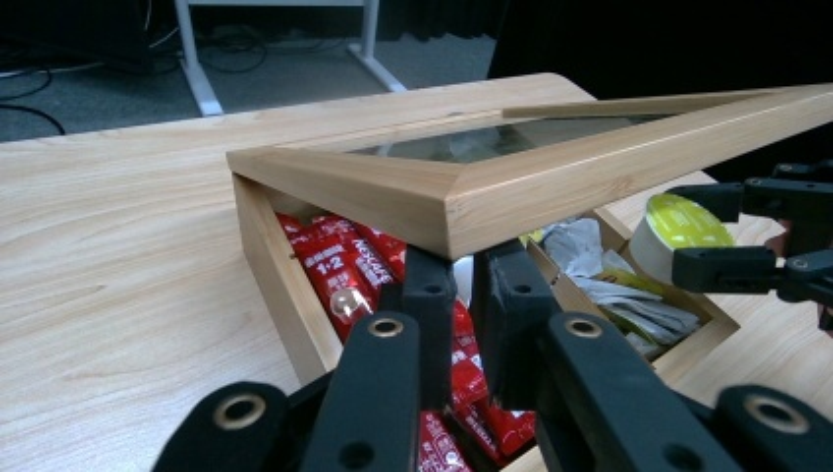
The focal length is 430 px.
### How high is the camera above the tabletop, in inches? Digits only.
10.0

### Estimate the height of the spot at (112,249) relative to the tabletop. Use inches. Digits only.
0.0

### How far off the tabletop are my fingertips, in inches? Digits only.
6.7

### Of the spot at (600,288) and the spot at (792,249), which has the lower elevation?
spot at (600,288)

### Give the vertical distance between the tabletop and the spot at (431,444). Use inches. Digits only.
2.8

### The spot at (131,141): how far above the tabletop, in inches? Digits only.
0.0

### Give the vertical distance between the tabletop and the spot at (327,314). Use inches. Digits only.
2.7

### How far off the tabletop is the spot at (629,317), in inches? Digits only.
2.9

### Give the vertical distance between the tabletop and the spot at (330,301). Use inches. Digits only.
2.9

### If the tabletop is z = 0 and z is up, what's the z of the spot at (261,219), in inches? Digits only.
2.9

